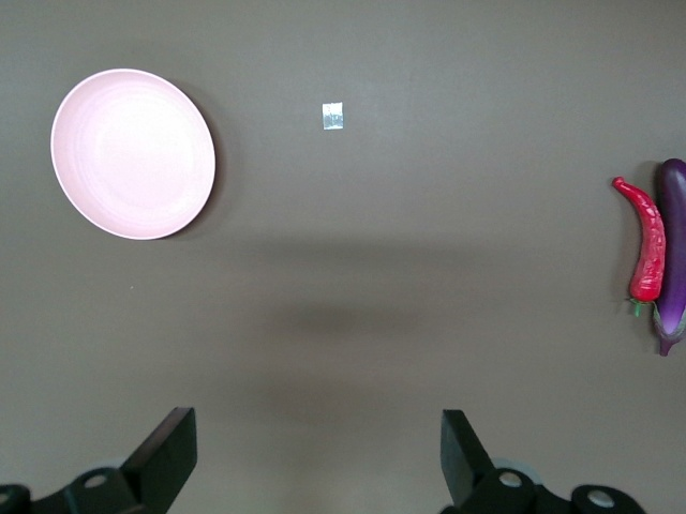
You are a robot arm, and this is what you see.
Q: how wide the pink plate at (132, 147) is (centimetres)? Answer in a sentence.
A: The estimated width of the pink plate at (132, 147) is 19.9cm.
